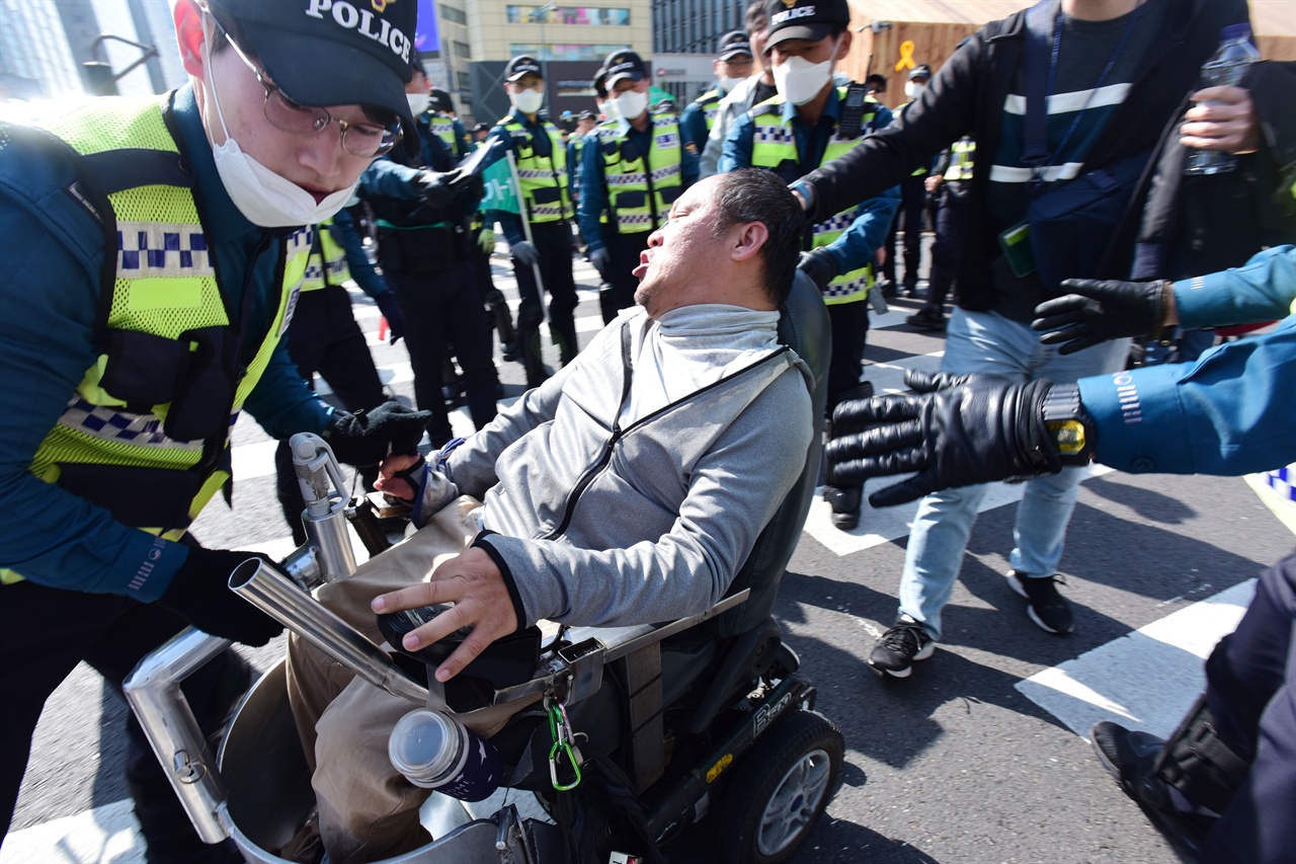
| width of the leather glove at 944,435 in scene (cm) | 9.3 |
| width (the chrome metal tube at 179,725) (cm) | 4.4 |
| direct distance the chrome metal tube at 179,725–the leather glove at 944,435 (cm) | 67.9 |
| approx. length of the plastic water bottle at 1223,77 (cm) | 17.3 |
| the eyeglasses major axis length (cm) | 18.2 |
| closer one (the black boot at 1175,772, the white face mask at 264,183) | white face mask |
